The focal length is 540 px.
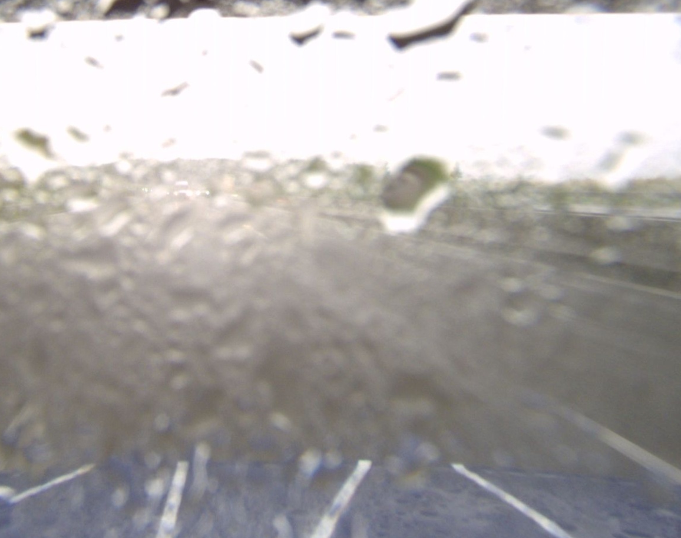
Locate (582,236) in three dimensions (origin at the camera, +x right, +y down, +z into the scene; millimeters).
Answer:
(4165, -716, 11663)

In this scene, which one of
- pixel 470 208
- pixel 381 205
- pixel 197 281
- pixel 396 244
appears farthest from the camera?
pixel 381 205

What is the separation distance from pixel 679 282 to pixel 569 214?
5092mm

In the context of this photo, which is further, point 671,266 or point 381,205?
point 381,205

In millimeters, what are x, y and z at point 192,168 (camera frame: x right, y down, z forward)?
(-946, -627, 3246)

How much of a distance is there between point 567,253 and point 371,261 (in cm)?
354

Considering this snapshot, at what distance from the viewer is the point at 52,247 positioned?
1416cm

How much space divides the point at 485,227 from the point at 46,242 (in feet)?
41.7

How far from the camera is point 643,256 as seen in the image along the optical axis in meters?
10.4

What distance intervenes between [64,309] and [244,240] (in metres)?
9.32

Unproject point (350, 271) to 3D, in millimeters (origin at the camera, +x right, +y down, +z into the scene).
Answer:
(36, 20, 10469)

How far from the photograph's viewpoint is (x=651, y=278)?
10.1 metres

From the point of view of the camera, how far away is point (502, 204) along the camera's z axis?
15563 mm

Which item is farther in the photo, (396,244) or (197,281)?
(396,244)

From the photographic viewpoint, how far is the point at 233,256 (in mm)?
12561

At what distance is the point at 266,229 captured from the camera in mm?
19584

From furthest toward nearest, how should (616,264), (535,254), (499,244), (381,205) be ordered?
(381,205) > (499,244) > (535,254) > (616,264)

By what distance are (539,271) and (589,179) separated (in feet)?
119

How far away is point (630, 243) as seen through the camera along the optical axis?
35.0 feet

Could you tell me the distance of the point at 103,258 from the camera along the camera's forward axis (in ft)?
39.0

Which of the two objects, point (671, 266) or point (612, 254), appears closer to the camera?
point (671, 266)

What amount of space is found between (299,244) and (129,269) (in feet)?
17.3

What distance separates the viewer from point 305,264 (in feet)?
37.0
